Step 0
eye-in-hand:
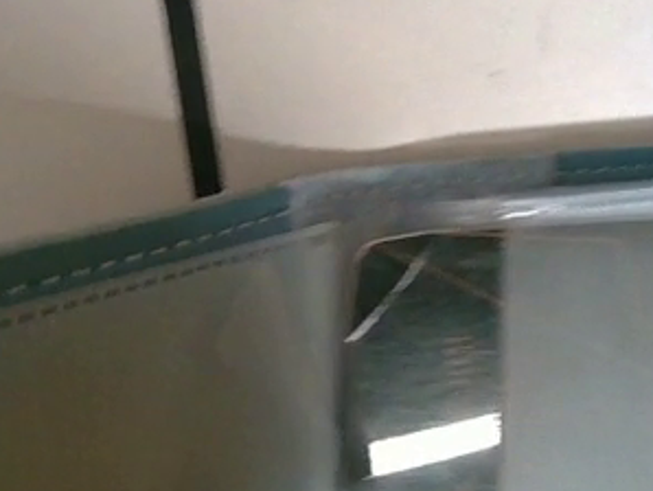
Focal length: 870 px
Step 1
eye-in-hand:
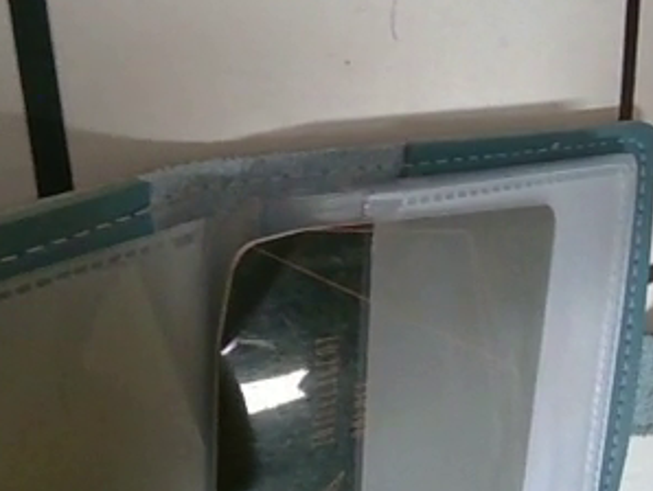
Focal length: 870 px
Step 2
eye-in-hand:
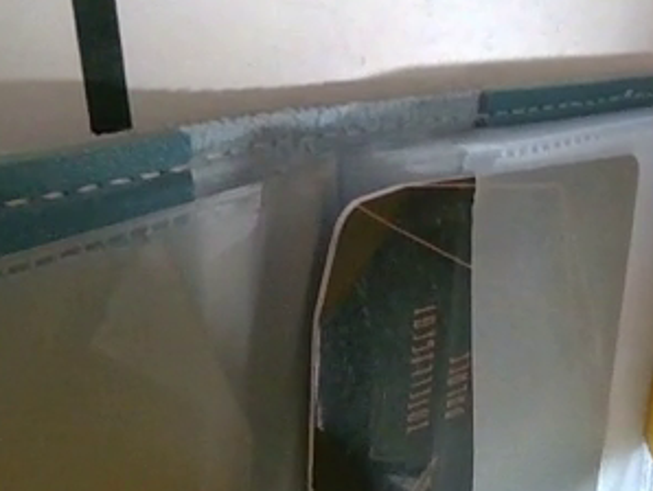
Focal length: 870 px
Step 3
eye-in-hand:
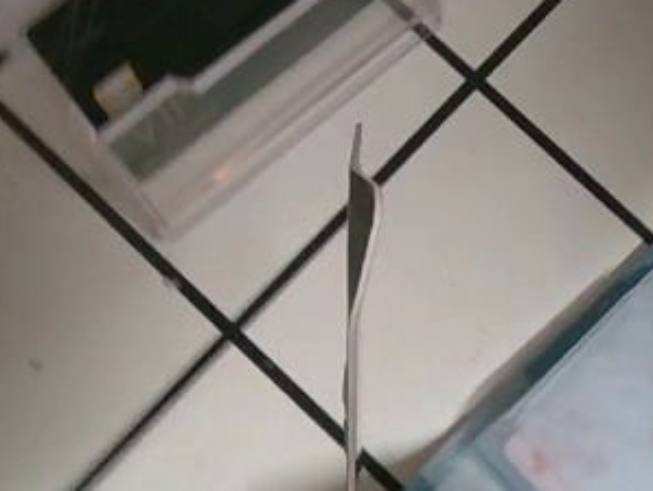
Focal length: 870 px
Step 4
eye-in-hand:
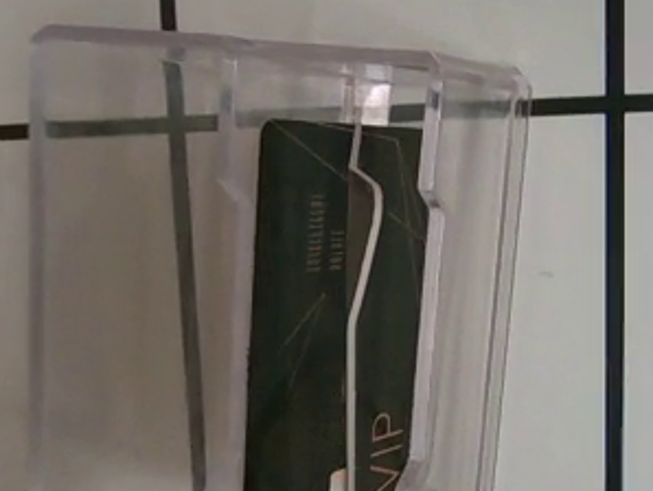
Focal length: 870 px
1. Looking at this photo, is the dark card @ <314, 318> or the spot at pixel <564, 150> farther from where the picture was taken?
spot at pixel <564, 150>
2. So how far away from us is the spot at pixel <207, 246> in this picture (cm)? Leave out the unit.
20.8
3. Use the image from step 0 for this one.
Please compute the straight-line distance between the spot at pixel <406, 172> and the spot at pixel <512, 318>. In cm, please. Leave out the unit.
2.5
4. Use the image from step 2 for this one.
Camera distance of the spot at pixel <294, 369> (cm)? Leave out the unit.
8.9
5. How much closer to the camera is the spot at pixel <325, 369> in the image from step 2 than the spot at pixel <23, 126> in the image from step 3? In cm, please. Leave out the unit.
15.3
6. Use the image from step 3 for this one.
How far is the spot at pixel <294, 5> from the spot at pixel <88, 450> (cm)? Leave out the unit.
12.7
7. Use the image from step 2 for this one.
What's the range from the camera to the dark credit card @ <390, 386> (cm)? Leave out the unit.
9.2
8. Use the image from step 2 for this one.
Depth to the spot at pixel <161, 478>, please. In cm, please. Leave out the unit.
8.4
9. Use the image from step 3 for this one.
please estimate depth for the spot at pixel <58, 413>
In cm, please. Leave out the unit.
22.6
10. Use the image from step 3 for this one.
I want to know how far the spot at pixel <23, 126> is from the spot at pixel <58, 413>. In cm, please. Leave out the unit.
7.9
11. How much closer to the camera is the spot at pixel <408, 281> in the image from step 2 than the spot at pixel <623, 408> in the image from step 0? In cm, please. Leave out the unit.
3.8
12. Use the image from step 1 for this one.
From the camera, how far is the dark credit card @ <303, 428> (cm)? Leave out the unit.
10.6
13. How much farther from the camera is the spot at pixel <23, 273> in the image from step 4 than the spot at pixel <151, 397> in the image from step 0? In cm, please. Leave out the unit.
11.7
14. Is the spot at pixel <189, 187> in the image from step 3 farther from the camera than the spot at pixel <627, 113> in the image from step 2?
Yes.
